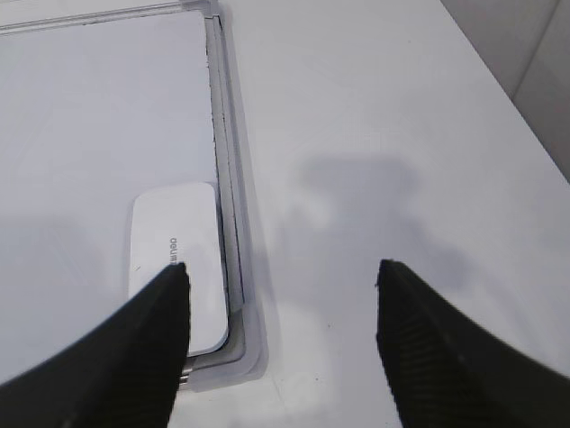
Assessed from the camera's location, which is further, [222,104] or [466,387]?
[222,104]

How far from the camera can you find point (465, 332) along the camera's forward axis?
84mm

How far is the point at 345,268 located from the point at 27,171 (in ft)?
0.960

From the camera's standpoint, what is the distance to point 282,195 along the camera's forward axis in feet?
1.246

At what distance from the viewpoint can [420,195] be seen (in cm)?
37.2

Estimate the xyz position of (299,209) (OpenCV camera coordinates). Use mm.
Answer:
(12, -4, 370)

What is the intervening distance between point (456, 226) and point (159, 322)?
306mm

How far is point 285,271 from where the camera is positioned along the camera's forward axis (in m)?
0.340

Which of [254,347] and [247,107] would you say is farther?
[247,107]

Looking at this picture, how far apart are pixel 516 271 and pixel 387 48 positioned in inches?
11.07

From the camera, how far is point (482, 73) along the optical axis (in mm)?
455

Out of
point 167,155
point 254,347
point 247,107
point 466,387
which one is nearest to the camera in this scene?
point 466,387

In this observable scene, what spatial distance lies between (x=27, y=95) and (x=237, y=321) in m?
0.339

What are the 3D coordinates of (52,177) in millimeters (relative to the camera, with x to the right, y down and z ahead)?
(-205, -33, 392)

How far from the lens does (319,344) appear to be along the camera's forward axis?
307 millimetres

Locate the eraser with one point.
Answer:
(176, 259)

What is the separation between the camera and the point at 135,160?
398mm

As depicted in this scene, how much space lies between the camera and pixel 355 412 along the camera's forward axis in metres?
0.282
